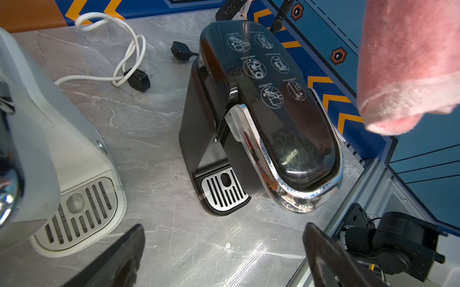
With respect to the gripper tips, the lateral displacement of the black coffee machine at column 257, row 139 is three centimetres right.
